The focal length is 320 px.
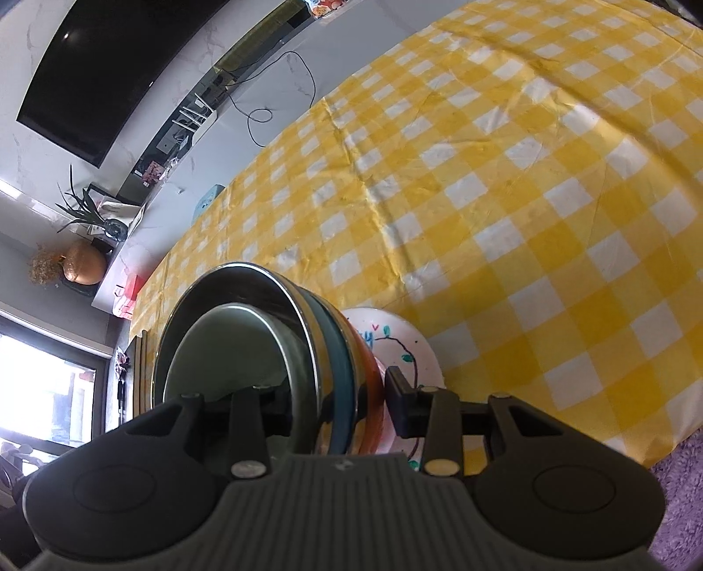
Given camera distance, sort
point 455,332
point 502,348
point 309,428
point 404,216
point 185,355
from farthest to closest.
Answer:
point 404,216
point 455,332
point 502,348
point 185,355
point 309,428

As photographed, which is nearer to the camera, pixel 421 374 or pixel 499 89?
pixel 421 374

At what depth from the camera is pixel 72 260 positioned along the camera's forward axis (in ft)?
5.229

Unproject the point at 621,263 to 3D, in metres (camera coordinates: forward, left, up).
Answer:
(0.147, -0.167, 0.020)

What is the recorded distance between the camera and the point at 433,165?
0.266 metres

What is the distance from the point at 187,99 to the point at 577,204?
1746 millimetres

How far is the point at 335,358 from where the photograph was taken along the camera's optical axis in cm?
11.3

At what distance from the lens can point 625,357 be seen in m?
0.131

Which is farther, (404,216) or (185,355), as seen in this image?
(404,216)

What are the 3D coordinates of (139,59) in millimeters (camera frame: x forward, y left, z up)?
(977, 942, 1079)

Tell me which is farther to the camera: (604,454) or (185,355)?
(185,355)

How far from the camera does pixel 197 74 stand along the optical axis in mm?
1226

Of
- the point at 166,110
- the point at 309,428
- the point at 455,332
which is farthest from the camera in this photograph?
the point at 166,110

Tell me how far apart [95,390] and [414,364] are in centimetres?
265.8

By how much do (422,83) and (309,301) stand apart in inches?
13.22

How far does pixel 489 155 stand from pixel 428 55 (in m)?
0.227

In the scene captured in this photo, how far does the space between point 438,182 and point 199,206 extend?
52.60 inches

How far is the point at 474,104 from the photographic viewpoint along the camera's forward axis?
262 millimetres

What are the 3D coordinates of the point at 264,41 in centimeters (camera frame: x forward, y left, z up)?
(121.5, 39.8, 124.3)

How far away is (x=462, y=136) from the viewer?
0.848 feet

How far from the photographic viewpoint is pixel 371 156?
32.1cm

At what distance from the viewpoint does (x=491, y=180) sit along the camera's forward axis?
0.226 meters

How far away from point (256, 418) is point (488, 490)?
2.23 inches
